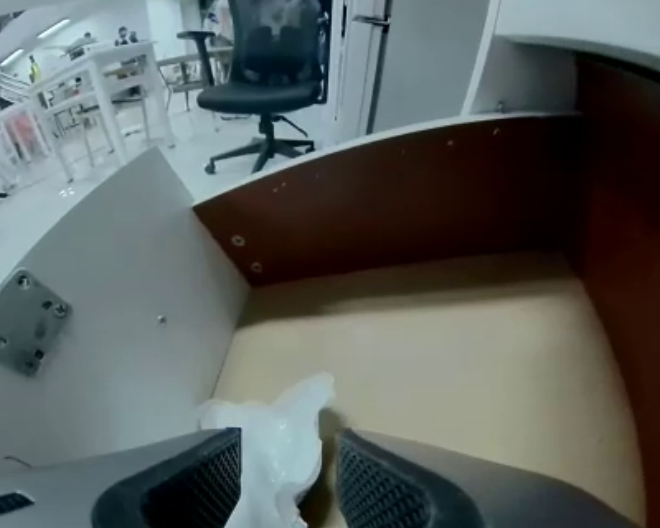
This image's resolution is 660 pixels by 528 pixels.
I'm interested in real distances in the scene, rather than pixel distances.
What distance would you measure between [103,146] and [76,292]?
2.698 meters

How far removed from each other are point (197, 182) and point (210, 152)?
1.410ft

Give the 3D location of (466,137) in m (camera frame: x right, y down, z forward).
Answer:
(0.077, -0.073, 0.132)

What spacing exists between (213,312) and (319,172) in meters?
0.130

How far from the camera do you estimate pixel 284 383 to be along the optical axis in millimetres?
150

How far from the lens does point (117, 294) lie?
0.109 metres

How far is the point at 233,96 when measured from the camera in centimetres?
93.0

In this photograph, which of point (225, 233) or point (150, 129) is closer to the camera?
point (225, 233)

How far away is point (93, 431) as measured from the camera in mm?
71

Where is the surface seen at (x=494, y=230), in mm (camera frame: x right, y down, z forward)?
(117, -27, 167)

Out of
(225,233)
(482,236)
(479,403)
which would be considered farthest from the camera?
(225,233)

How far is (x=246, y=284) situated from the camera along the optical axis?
0.758 feet

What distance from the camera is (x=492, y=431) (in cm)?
9.7

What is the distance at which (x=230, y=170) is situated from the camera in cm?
133.1

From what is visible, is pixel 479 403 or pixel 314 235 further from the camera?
pixel 314 235

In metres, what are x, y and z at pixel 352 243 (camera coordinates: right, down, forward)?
(0.017, -0.016, 0.194)

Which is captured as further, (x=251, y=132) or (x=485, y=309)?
(x=251, y=132)

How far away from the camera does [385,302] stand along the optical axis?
0.177 m

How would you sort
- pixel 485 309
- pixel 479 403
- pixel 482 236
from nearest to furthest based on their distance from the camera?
pixel 479 403 → pixel 485 309 → pixel 482 236

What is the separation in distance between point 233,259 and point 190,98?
11.277ft

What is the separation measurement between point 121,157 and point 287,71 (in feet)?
3.703

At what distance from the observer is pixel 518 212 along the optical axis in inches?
6.08

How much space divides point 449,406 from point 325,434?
0.069 metres
